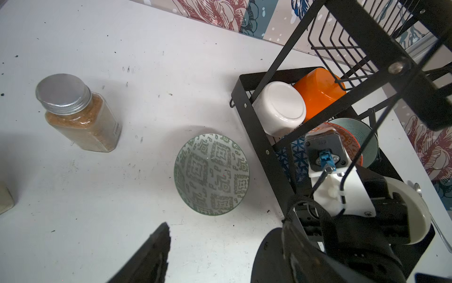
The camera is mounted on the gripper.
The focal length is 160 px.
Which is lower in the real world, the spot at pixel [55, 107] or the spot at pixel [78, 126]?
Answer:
The spot at pixel [78, 126].
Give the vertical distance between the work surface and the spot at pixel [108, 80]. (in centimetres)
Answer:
0.0 cm.
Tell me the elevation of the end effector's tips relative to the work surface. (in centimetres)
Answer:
18.8 cm.
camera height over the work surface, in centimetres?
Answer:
29.1 cm.
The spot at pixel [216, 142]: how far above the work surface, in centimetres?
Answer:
4.2 cm.
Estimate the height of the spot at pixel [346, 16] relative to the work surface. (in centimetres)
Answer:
23.8 cm.
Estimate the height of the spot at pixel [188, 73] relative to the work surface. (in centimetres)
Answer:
0.0 cm.
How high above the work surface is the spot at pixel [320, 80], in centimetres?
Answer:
10.1 cm.
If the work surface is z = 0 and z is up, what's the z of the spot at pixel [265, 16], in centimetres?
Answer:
4.1 cm.
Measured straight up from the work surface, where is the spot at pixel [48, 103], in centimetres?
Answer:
11.5 cm.
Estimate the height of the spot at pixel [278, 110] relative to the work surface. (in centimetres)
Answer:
7.6 cm.
